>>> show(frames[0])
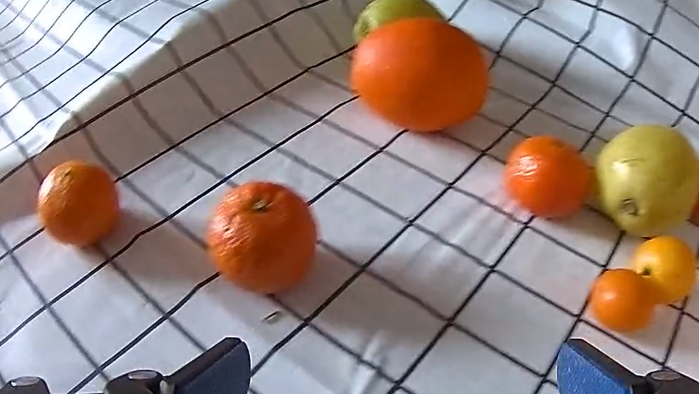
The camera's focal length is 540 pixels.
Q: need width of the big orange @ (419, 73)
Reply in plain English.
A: A gripper closing on the big orange @ (419, 73) needs an opening of about 8.2 cm.
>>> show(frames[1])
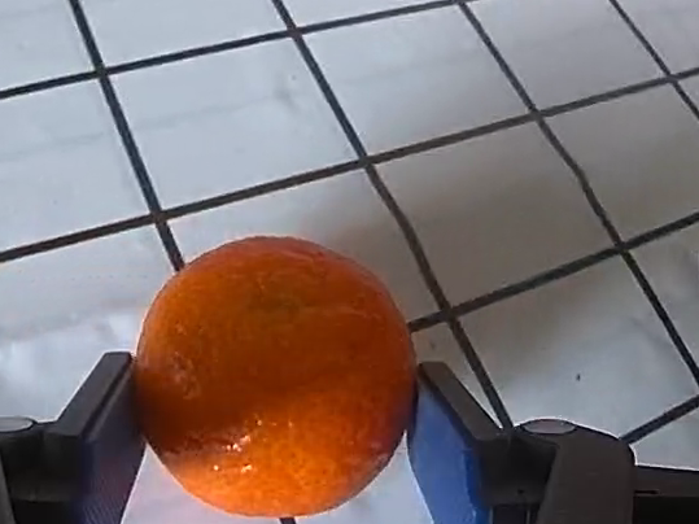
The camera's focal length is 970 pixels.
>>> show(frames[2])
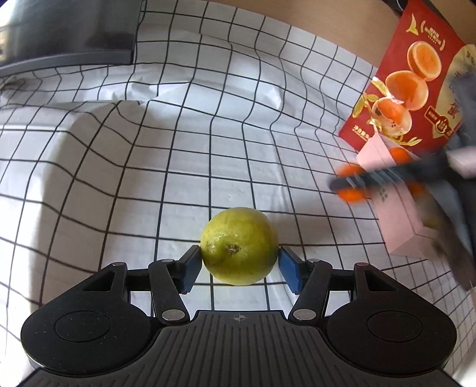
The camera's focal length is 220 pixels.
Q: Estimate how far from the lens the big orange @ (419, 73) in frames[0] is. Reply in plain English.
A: The big orange @ (419, 73) in frames[0] sits 29.3 cm from the camera.
